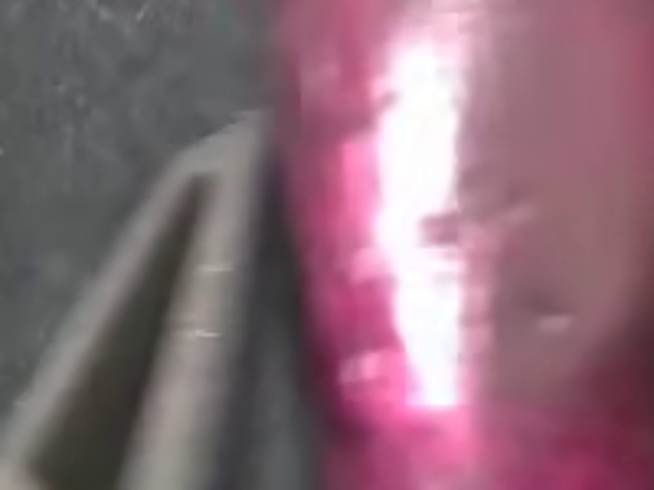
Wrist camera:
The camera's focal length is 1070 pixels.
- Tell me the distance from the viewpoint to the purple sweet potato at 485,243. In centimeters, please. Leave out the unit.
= 9.6
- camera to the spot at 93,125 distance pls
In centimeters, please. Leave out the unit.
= 13.6
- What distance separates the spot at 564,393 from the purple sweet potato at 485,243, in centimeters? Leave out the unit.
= 1.6
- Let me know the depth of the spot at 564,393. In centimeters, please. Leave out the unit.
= 9.8
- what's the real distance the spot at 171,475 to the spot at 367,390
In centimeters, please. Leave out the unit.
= 2.3
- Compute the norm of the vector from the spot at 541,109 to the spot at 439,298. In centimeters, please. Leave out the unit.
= 2.0
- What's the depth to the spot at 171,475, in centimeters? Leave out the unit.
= 8.3
